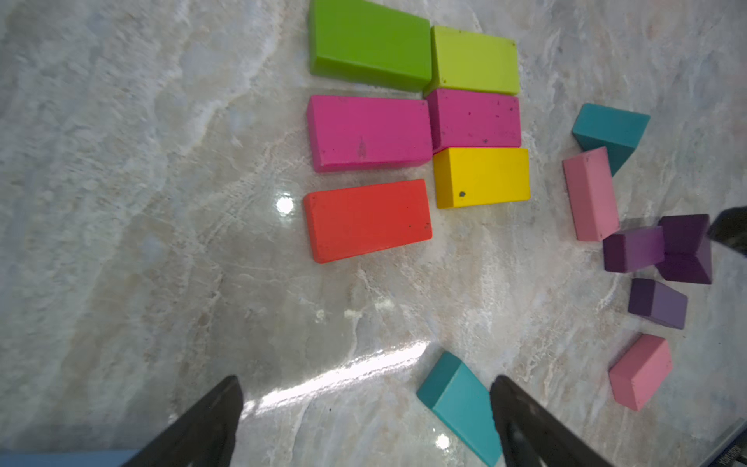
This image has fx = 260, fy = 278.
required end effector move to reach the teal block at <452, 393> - 0.05 metres right, 0.04 metres down, 0.03 metres forward
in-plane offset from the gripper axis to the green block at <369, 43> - 0.00 metres right, 0.11 metres up
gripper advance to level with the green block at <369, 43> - 0.08 metres
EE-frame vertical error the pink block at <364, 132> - 0.07 metres up
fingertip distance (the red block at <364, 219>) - 0.06 metres
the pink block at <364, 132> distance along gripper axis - 0.07 metres
